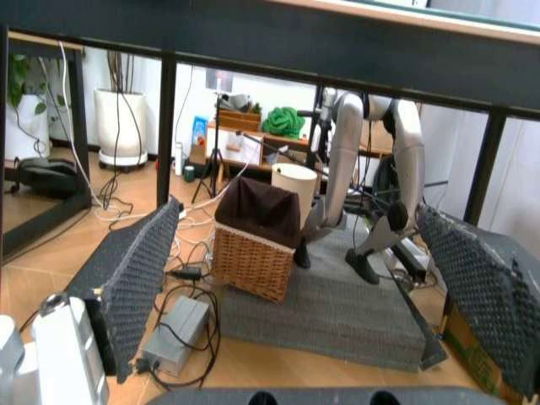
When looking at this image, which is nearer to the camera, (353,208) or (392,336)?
(392,336)

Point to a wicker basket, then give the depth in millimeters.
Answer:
[255, 240], 997 millimeters

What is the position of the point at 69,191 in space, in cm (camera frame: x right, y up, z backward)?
(-125.5, 6.1, -171.1)

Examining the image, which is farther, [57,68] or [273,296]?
[57,68]

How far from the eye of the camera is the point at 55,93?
7.971 feet

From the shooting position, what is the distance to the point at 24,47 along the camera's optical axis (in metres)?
1.189

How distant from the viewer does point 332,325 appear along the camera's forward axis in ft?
3.290

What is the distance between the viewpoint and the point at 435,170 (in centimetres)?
191.1

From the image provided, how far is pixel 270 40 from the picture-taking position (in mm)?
239

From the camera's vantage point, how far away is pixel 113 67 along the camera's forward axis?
2281 millimetres

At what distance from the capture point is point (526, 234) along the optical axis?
1063 mm

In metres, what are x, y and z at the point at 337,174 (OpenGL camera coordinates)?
(0.268, 0.085, -1.037)

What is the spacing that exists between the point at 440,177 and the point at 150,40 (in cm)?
207.4

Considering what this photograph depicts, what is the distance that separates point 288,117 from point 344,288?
1409 millimetres

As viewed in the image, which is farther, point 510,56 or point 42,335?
point 510,56

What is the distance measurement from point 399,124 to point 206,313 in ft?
3.090

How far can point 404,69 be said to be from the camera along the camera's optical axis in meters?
0.241

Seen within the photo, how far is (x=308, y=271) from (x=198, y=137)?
160.5cm
